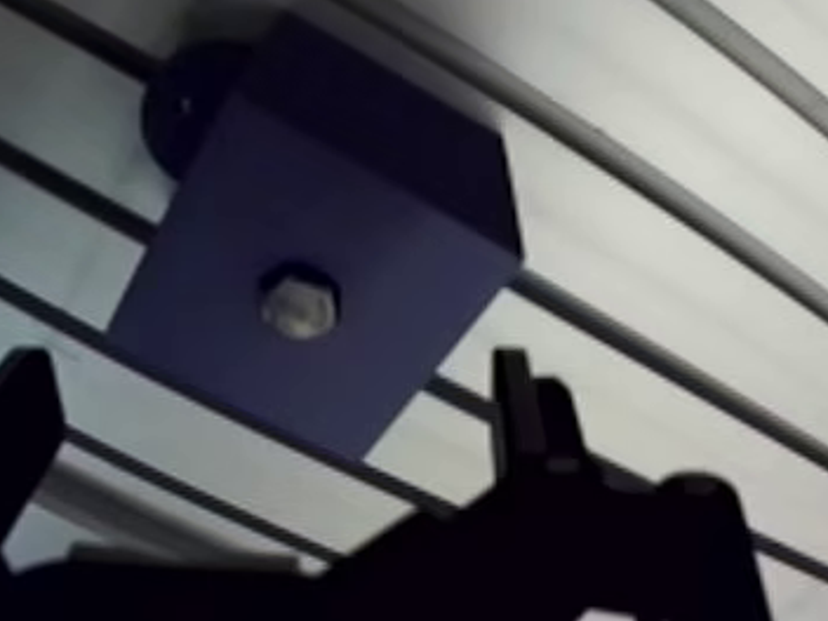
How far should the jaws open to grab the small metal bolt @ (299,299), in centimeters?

1.7 cm

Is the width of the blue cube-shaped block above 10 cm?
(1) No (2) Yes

1

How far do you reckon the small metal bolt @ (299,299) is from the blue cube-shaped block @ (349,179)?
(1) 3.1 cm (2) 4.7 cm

1

